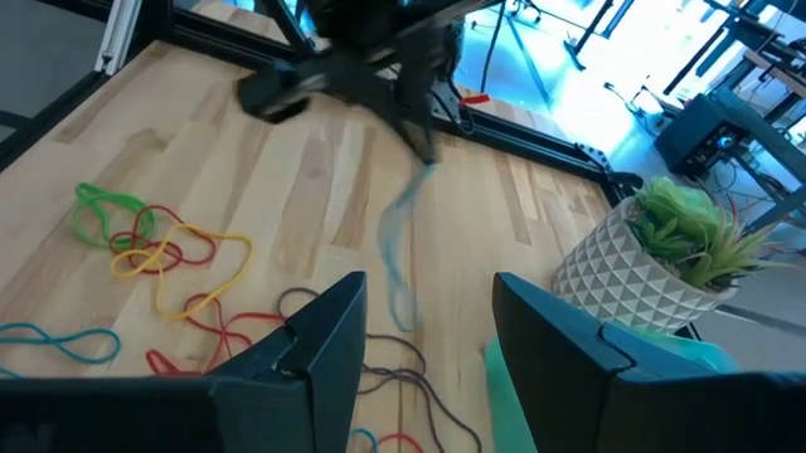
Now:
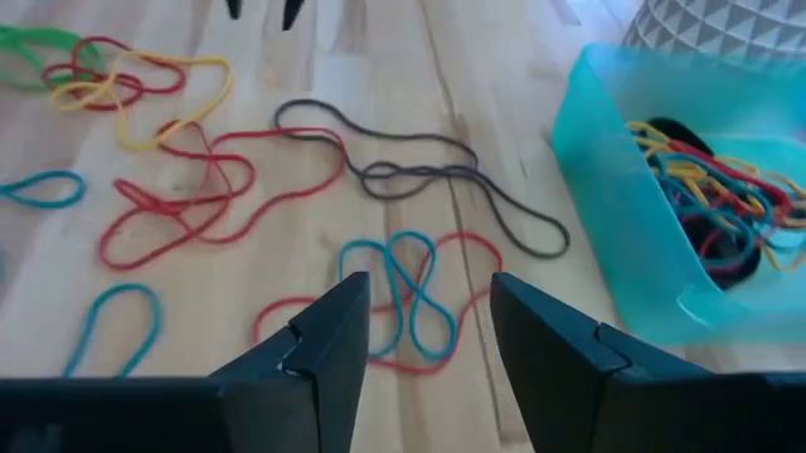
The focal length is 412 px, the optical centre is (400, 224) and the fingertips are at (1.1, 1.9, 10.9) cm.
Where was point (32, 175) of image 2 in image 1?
[81, 330]
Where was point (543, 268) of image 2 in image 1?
out of view
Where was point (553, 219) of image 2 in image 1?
[472, 431]
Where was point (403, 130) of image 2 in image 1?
[374, 329]
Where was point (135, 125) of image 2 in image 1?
[168, 291]
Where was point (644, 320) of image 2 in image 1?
out of view
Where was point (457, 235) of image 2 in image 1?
[396, 436]
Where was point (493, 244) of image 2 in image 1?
[421, 447]
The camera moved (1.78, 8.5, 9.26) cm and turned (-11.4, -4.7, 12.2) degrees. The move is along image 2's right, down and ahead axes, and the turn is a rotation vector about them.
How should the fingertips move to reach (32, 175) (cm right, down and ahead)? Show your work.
In image 1: (81, 330)
Lens distortion: small
With the camera's turn undone = (81, 330) rotated by (11.4, 4.7, -12.2) degrees = (162, 298)
Parallax in x = 162 - 32 = 130 px
Pixels from centre = 162 - 400 = -238 px
Depth = (focal length × move right - pixels from centre × move ahead) / parallax = (412 × 1.78 - (-238) × 9.26) / 130 = (733.36 - (-2203.88)) / 130 = 2937.24 / 130 = 22.6 cm
Right of the camera ≈ -20.5 cm
Down from the camera ≈ -2.7 cm
Offset = (right, down, depth) - fingertips = (-20.5, -2.7, 22.6) - (1.1, 1.9, 10.9) = (-21.6, -4.6, 11.7) cm
Between the fingers? no
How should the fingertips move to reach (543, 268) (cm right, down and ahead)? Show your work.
In image 1: out of view, so can't triangulate
Depth ≈ 23.8 cm
Right of the camera = (x - centre x) × depth / focal length = (543 - 400) × 23.8 / 412 = 8.3 cm
Down from the camera = (y - centre y) × depth / focal length = (268 - 224) × 23.8 / 412 = 2.5 cm
Offset = (right, down, depth) - fingertips = (8.3, 2.5, 23.8) - (1.1, 1.9, 10.9) = (7.2, 0.6, 12.9) cm
Between the fingers? no
